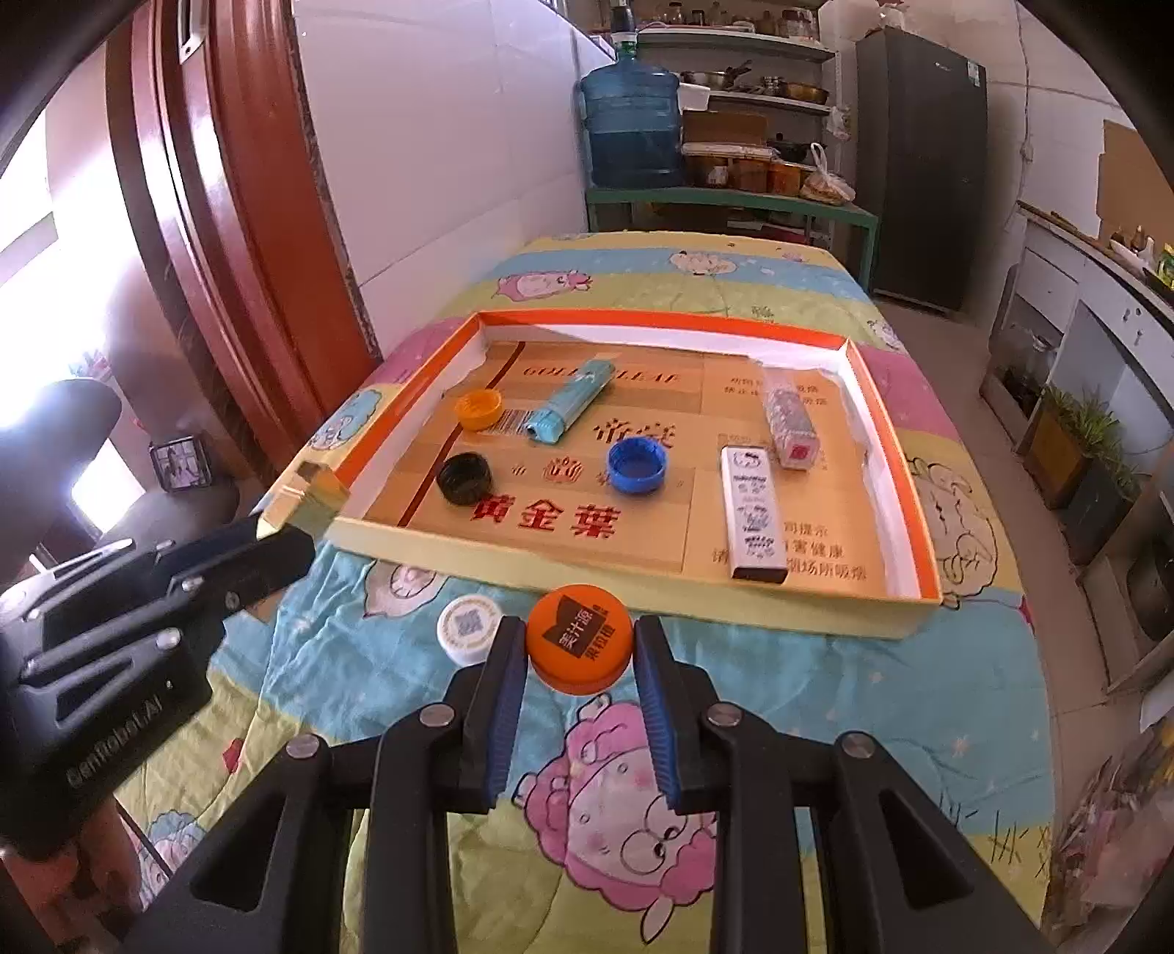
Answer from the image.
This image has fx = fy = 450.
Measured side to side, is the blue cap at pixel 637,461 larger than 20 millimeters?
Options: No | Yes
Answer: Yes
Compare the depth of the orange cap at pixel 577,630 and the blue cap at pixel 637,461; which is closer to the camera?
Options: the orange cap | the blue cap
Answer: the orange cap
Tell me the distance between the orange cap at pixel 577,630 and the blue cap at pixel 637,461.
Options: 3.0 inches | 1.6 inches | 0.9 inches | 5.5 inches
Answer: 5.5 inches
